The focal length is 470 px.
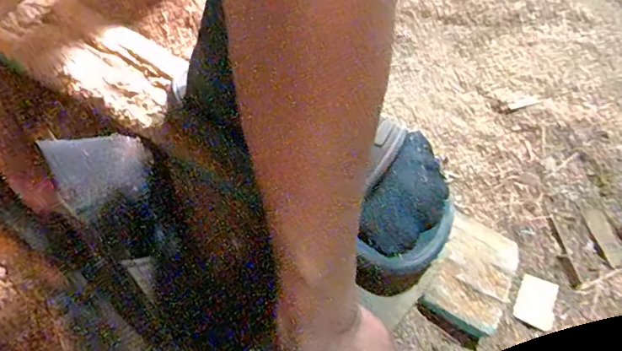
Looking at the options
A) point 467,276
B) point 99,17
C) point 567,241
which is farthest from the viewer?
point 99,17

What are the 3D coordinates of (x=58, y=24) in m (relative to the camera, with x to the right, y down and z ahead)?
(-0.244, -0.146, 0.456)

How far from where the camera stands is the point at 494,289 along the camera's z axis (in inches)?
15.16

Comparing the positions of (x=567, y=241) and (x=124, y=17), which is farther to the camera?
(x=124, y=17)

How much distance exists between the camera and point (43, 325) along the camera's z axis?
0.410m

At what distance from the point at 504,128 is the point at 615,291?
0.580 ft

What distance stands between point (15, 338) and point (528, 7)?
2.007 ft

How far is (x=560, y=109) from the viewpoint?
0.468 m

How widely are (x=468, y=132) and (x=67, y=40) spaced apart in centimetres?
40.2

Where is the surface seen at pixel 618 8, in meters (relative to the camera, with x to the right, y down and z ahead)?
(0.344, -0.186, 0.527)

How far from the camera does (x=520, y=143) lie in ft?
1.511

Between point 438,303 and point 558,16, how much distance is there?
0.360 meters

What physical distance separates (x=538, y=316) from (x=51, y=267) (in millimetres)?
427

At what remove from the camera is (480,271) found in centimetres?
39.0

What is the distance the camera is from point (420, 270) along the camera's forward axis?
12.83 inches

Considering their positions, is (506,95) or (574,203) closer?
(574,203)

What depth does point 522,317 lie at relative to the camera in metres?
0.412

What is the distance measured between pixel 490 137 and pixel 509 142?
1.8 cm

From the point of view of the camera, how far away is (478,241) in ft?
1.327

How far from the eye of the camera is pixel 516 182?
1.462 feet

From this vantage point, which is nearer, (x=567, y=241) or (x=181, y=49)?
(x=567, y=241)

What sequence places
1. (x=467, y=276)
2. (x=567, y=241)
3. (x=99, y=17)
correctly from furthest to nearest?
(x=99, y=17)
(x=567, y=241)
(x=467, y=276)

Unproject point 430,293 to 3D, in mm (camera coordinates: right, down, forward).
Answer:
(95, 94, 376)
